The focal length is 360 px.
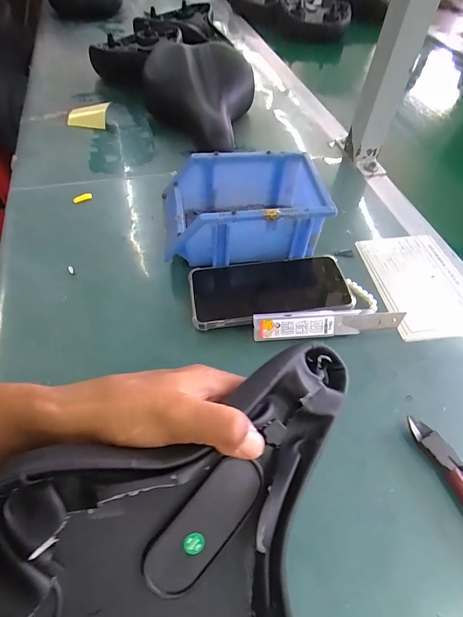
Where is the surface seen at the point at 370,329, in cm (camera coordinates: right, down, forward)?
(14.2, 2.1, 36.7)

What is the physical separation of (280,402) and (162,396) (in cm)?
7.3

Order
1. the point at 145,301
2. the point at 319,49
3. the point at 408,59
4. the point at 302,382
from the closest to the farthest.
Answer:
the point at 302,382
the point at 145,301
the point at 408,59
the point at 319,49

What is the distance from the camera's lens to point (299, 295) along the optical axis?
0.458 m

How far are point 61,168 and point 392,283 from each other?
1.613ft

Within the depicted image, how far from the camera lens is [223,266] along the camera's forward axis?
0.406m

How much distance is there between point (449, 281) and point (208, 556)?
39.6 centimetres

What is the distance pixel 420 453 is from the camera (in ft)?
0.978

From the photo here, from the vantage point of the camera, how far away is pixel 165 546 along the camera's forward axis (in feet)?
0.584

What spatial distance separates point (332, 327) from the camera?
356 mm

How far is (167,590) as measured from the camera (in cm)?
17.5

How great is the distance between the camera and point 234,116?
0.672 meters

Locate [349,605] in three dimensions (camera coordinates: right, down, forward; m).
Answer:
(0.078, 0.196, 0.234)

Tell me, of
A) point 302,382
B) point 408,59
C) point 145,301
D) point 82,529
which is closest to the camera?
point 82,529

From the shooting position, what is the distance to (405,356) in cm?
35.8

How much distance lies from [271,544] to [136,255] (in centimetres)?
33.7

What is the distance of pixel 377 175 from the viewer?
22.29 inches

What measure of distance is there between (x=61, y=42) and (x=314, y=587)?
1.347 meters

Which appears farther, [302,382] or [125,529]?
[302,382]

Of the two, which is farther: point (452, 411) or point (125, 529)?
point (452, 411)

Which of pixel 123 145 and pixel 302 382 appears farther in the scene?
pixel 123 145

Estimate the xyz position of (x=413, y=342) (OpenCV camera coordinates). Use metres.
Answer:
(0.187, 0.035, 0.367)

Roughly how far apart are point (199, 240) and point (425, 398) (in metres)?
0.268
